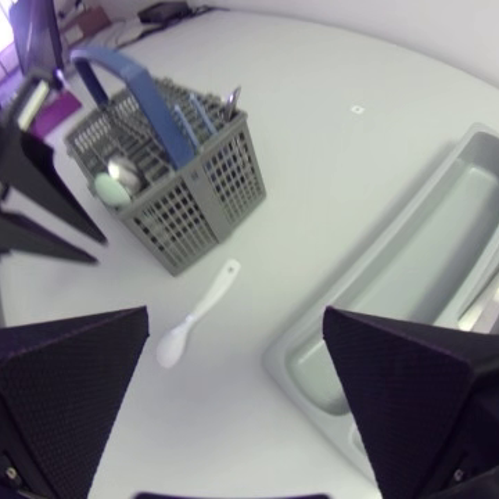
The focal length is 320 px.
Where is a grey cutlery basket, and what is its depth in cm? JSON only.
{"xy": [212, 182], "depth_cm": 28.6}
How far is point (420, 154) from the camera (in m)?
0.34
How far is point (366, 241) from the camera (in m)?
0.30
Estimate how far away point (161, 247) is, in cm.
29.6
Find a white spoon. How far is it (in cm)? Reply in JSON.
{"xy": [198, 312], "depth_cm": 30.8}
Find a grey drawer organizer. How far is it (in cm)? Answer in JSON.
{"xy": [397, 277], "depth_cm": 27.0}
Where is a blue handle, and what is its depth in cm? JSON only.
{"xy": [143, 103], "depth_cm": 20.1}
